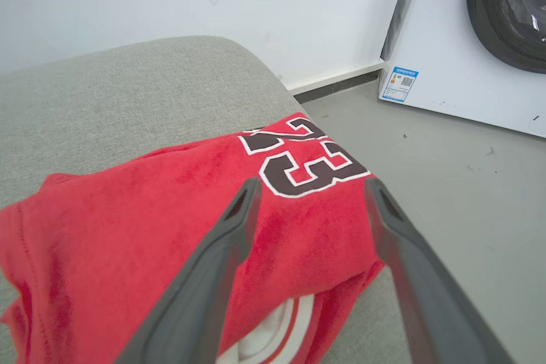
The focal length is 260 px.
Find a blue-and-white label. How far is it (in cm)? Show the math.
Pixel: (400, 83)
Edge pixels: (392, 101), (406, 69)
Apparent span = sqrt((406 - 392)^2 + (101 - 69)^2) = 35 px
Real span: about 10.9 cm
Depth = focal length * real span / apparent span = 260 * 10.9 / 35 = 81.0 cm
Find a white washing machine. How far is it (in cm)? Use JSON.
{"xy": [501, 62], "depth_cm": 71.9}
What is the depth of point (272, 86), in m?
0.309
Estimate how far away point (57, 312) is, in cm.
10.9
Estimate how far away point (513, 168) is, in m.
0.772
